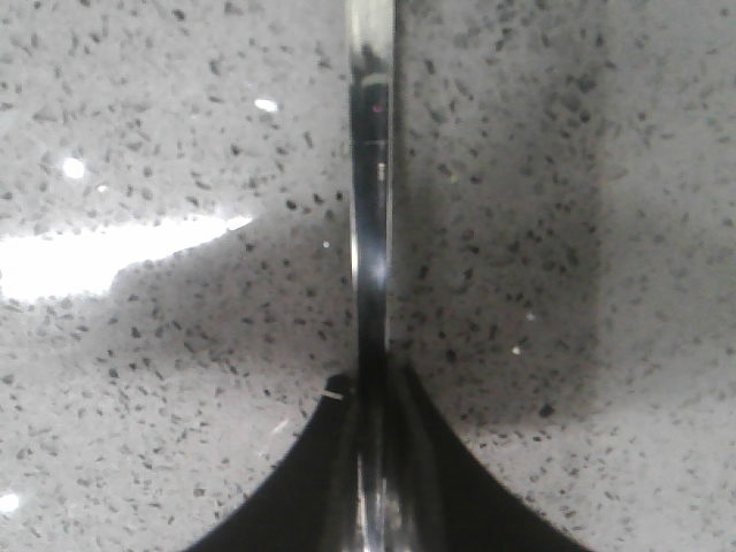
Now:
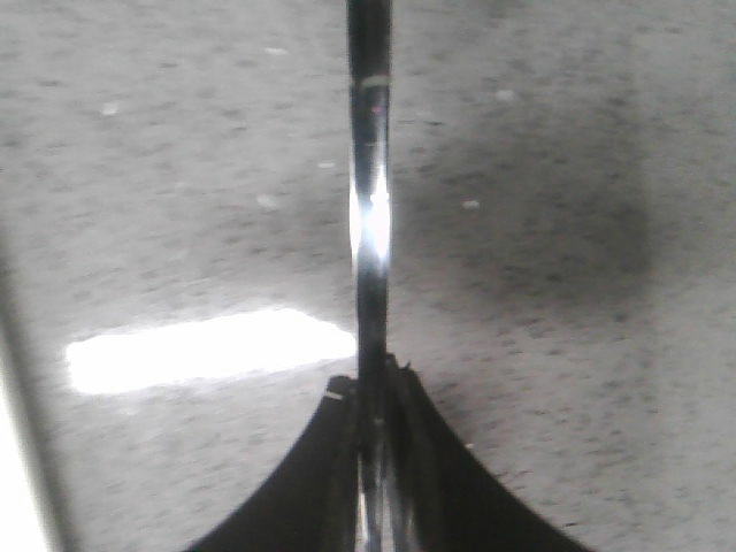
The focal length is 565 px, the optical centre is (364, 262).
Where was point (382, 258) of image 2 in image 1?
moved
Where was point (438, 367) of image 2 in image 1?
hidden
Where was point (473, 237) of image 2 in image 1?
[326, 295]
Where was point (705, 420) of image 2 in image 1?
[649, 537]
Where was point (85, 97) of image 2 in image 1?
out of view
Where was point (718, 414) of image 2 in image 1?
[667, 530]
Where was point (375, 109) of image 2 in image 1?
moved
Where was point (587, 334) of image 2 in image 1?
[496, 432]
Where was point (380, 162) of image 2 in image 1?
moved
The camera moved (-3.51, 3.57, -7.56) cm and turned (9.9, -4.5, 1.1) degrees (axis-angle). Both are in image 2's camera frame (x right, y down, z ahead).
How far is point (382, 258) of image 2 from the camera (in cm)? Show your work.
Match in image 1: it moved, so can't triangulate
Depth by eye ≈ 8.3 cm
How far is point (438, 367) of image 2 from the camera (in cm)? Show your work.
Match in image 1: hidden, so can't triangulate
Depth by eye ≈ 19.8 cm
